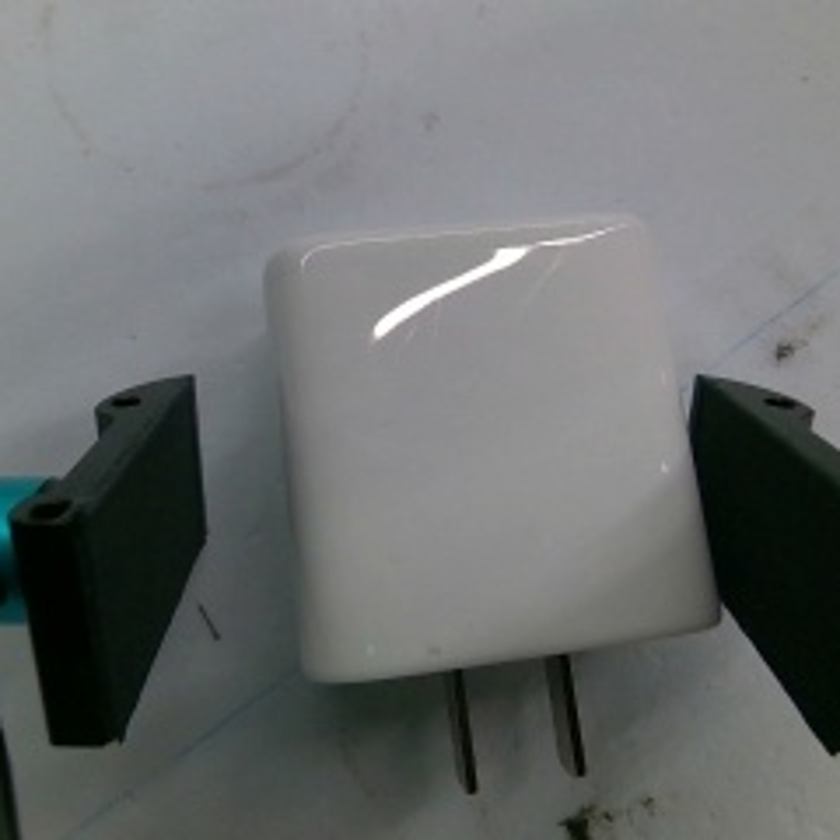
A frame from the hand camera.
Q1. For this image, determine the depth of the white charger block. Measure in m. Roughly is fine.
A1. roughly 0.08 meters

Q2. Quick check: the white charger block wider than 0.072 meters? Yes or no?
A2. no

